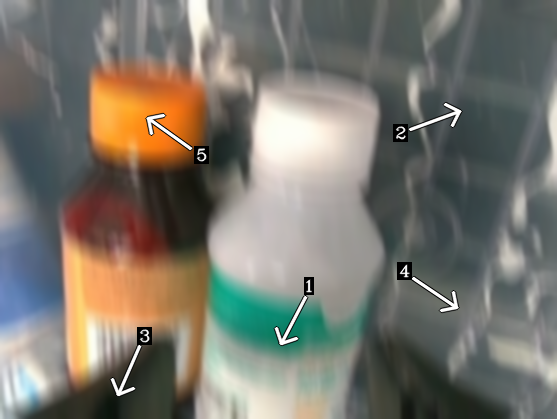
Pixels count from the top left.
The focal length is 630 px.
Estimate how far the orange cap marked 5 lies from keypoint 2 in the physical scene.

78 mm

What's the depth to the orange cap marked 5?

152 mm

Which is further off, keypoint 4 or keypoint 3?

Keypoint 4

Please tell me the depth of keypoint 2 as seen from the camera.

162 mm

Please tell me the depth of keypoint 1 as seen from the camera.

150 mm

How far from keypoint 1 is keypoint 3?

58 mm

